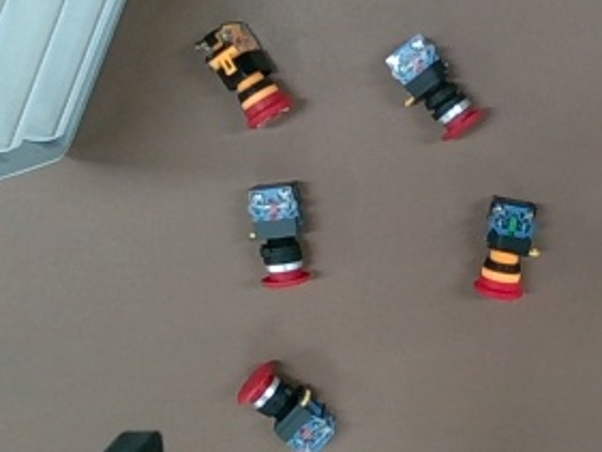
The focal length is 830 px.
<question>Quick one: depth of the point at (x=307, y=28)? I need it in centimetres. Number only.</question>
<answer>63.4</answer>
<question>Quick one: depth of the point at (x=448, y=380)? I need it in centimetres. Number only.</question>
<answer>67.9</answer>
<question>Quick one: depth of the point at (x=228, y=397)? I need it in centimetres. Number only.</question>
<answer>71.3</answer>
